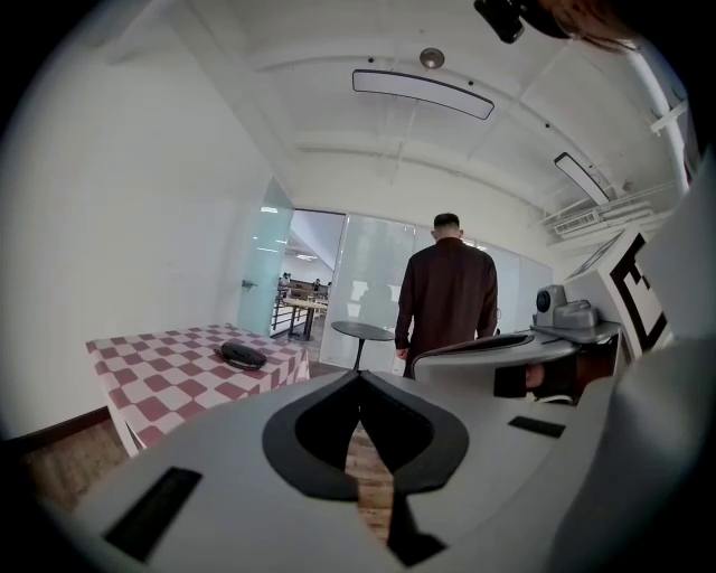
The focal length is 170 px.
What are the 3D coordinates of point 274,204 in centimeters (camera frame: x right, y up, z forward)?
(-109.3, 112.1, 202.0)

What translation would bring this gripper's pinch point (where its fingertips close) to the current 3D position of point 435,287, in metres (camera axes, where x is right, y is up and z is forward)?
(0.416, 0.056, 0.748)

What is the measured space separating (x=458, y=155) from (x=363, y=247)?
7.312 feet

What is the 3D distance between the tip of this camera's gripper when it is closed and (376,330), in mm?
2005

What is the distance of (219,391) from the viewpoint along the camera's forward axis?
36.8 centimetres

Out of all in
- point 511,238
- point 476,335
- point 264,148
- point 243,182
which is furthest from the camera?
point 511,238

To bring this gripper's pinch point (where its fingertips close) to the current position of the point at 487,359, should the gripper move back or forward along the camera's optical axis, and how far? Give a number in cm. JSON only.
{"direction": "back", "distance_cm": 3.1}

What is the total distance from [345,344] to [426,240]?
6.736 ft

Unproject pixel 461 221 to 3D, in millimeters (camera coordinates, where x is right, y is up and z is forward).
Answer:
(1748, 1109, 2456)

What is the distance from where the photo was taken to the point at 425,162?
7.765ft

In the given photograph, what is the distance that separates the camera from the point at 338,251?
8.359 feet

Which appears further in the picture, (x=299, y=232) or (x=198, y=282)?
(x=299, y=232)

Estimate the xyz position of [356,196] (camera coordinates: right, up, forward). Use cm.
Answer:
(0.2, 146.5, 253.1)

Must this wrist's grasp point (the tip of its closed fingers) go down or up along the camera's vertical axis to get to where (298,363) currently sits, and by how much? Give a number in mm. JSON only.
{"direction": "down", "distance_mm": 339}

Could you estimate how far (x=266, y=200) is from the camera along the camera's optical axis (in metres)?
1.853

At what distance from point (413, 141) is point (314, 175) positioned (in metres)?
1.689

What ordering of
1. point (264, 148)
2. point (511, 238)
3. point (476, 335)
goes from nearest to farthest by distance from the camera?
1. point (476, 335)
2. point (264, 148)
3. point (511, 238)

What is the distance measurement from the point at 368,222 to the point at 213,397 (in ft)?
8.657

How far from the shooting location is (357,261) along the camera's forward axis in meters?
2.532

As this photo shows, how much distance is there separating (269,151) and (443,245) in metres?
2.511

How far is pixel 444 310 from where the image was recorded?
824 mm

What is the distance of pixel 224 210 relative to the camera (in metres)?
1.292

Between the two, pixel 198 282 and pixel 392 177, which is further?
pixel 392 177

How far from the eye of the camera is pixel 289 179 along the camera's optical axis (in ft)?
8.425

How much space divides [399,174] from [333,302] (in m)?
2.390

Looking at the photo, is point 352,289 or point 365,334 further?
point 352,289

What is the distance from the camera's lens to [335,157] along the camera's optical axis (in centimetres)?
253.6
